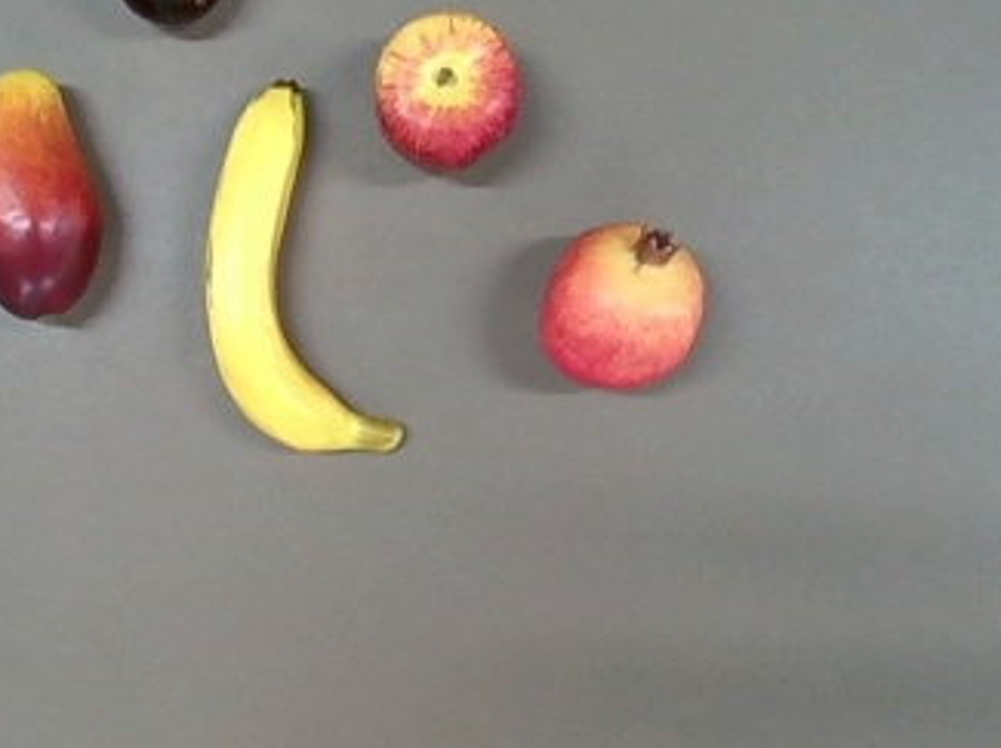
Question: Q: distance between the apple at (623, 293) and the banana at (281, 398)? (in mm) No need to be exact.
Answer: ~174 mm

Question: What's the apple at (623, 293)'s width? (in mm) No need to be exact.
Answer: ~72 mm

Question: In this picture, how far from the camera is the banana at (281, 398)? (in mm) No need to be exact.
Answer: ~600 mm

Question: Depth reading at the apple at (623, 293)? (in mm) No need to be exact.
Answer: ~545 mm

